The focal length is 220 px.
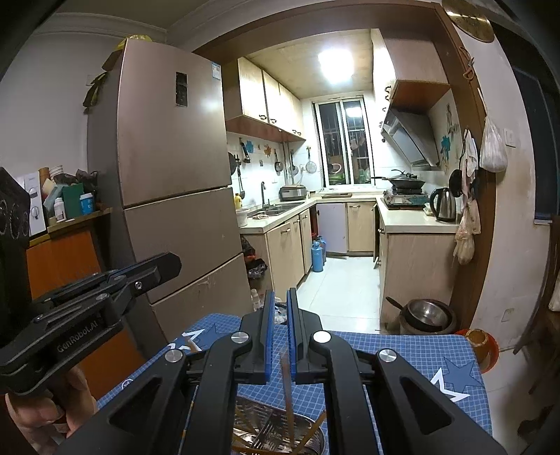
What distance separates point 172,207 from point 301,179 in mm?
2617

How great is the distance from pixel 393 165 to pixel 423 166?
0.972m

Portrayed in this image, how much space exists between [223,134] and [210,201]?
0.346 metres

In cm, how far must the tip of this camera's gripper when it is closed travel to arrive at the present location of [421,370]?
41.1

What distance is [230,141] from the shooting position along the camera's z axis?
196.5cm

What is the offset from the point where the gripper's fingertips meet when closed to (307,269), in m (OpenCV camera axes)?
(0.300, 0.304, 2.182)

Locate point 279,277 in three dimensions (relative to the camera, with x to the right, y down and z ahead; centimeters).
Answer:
(0.2, 31.5, 170.5)

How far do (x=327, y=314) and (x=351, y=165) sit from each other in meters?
2.220

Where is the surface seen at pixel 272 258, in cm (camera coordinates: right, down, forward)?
(-5.4, 14.5, 157.2)

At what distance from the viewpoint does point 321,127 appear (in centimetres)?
288.4

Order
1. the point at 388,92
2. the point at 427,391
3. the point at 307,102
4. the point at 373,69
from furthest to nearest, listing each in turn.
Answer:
the point at 307,102
the point at 373,69
the point at 388,92
the point at 427,391

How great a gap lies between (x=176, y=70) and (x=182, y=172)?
0.464 m

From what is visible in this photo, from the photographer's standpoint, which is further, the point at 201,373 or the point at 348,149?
the point at 348,149

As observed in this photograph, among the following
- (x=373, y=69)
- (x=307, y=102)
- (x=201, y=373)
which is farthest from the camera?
(x=307, y=102)

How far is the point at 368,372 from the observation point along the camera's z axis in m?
0.062

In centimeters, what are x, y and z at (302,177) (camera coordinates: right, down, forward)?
(34.1, -89.2, 310.9)

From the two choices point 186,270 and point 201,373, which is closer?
point 201,373

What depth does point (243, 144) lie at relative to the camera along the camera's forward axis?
7.115 ft

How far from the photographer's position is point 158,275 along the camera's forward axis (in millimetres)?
122

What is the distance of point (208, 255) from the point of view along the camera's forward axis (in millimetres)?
888

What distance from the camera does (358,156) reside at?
286.8 centimetres

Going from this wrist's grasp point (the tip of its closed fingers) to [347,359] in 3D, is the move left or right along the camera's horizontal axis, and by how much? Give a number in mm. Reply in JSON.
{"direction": "right", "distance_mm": 23}

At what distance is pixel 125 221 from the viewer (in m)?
0.571

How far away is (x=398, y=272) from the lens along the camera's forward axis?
117.8 centimetres

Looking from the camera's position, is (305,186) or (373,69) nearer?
(373,69)

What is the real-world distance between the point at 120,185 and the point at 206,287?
54.5cm

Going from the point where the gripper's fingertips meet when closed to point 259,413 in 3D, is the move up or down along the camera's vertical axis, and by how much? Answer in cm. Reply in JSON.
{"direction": "down", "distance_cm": 19.0}
